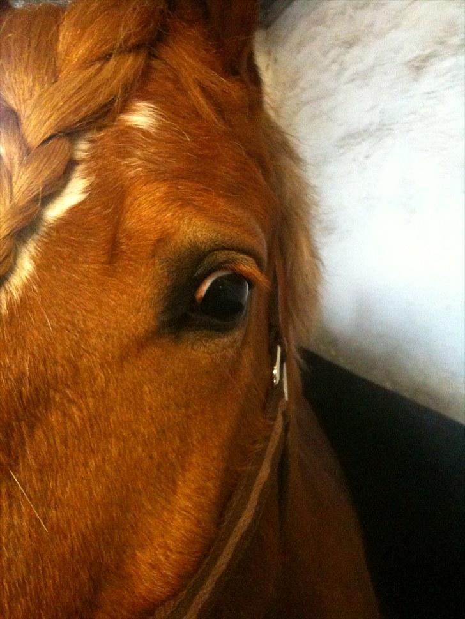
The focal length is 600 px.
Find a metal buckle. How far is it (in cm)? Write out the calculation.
Location: (280, 371)
Edges: (277, 344), (286, 401)
Size in the image = √((286 − 277)² + (401 − 344)²) = 58 px
True size ≈ 5.0 cm
Depth = focal length × true size ÷ size in the image = 600 × 5.0 ÷ 58 = 51.7 cm
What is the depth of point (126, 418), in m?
0.378
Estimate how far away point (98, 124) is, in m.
0.397
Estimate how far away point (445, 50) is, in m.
0.755
